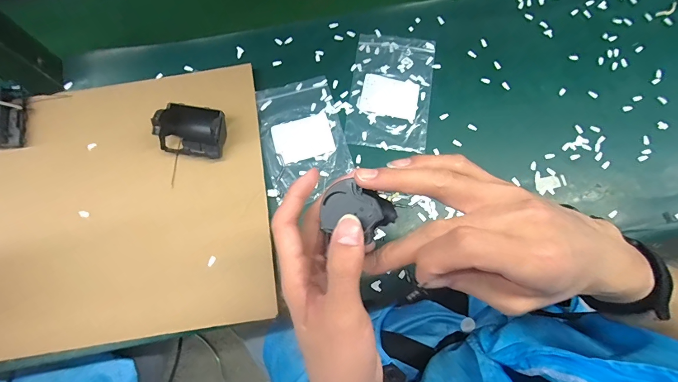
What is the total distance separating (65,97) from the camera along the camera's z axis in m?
0.42

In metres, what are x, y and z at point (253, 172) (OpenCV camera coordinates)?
(-0.099, -0.021, 0.397)

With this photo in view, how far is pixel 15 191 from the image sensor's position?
0.41 metres

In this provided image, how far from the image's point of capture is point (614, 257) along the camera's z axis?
22.2 centimetres

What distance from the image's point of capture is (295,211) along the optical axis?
0.24 meters

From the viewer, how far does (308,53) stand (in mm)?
446

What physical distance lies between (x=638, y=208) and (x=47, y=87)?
71.3cm

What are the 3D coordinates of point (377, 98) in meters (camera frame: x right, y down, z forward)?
(0.048, -0.115, 0.426)

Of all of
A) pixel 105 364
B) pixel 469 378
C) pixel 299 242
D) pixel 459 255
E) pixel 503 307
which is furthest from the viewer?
pixel 105 364

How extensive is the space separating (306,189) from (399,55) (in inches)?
11.06

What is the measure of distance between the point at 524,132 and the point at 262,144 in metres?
0.32

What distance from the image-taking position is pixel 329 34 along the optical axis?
1.468 ft

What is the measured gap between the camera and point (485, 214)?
0.20 meters

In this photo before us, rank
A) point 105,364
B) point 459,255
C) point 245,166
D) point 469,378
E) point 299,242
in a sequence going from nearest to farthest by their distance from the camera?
point 459,255 → point 299,242 → point 469,378 → point 245,166 → point 105,364

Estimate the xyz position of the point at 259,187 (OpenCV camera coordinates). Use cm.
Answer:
(-9.2, -0.4, 39.7)

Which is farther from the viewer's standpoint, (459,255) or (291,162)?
(291,162)

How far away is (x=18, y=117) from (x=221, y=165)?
249 millimetres

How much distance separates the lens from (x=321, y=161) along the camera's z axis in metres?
0.41

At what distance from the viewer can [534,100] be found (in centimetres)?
42.8

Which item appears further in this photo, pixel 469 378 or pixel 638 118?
pixel 638 118

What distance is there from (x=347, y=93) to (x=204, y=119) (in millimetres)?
177

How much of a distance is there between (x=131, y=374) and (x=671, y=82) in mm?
829
